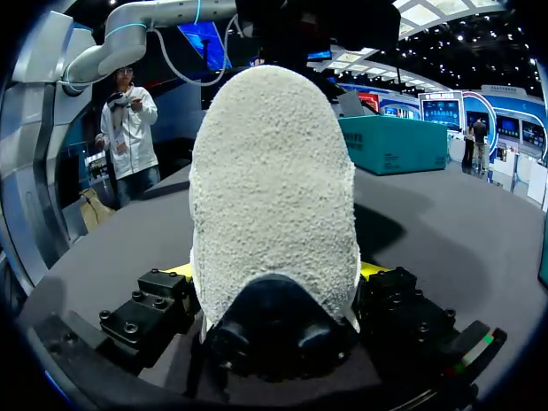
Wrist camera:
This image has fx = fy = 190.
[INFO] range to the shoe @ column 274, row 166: 68 mm
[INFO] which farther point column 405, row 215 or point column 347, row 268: point column 405, row 215
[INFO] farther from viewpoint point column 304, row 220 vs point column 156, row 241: point column 156, row 241
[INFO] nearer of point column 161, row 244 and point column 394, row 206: point column 161, row 244
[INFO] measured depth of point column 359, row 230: 197 mm
